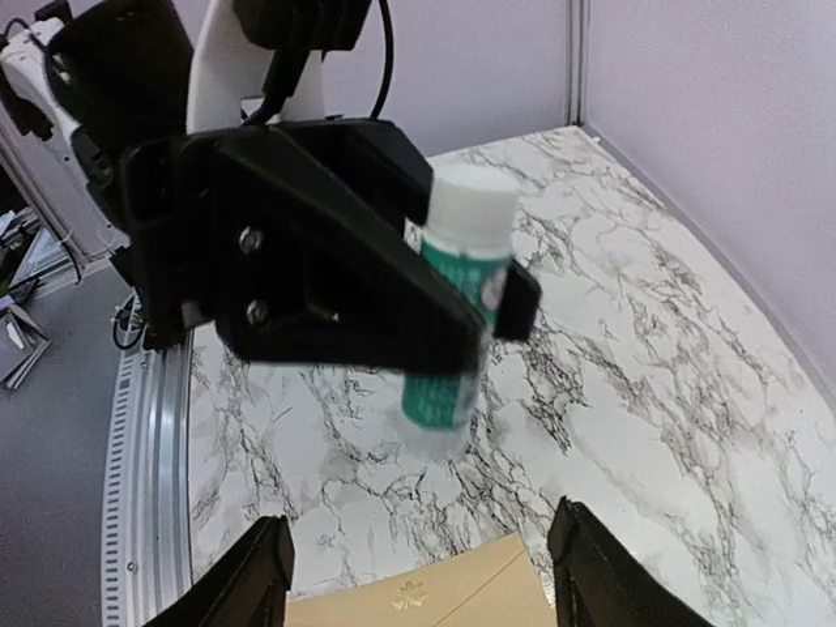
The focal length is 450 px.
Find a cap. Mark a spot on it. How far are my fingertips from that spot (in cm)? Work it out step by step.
Where the fingertips would meet: at (412, 539), depth ≈ 9.4 cm
Cap: at (474, 199), depth ≈ 8.2 cm
Forward = object depth − fingertip depth = 8.2 − 9.4 = -1.2 cm
Right of the fingertips ≈ 1.1 cm
Down from the fingertips ≈ -7.3 cm
Straight-line distance = √(forward² + right² + down²) = √((-1.2)² + 1.1² + (-7.3)²) = 7.5 cm
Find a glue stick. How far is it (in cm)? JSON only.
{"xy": [465, 244], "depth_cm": 8.6}
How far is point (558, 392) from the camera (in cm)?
43.5
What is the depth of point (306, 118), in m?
0.145
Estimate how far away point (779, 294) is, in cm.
43.5
